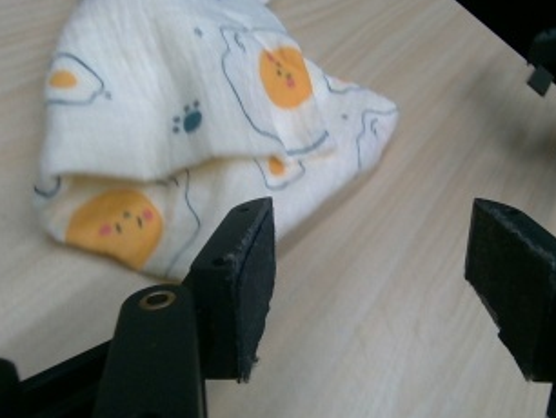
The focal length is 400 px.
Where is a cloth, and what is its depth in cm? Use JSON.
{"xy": [202, 122], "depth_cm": 16.9}
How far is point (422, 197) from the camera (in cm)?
24.2
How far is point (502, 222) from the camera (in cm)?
8.7
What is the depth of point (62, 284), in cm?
14.3
